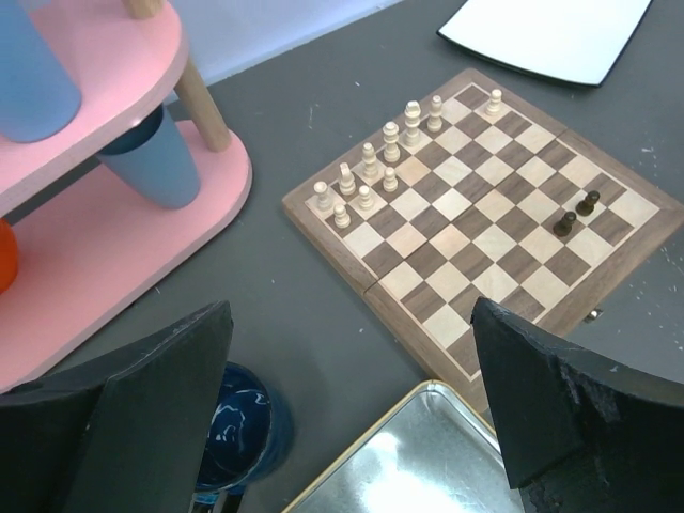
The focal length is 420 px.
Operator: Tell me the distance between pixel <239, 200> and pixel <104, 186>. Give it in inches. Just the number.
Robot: 6.7
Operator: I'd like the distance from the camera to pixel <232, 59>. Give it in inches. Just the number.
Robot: 23.8
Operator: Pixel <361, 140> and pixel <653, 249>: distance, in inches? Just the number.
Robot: 12.7
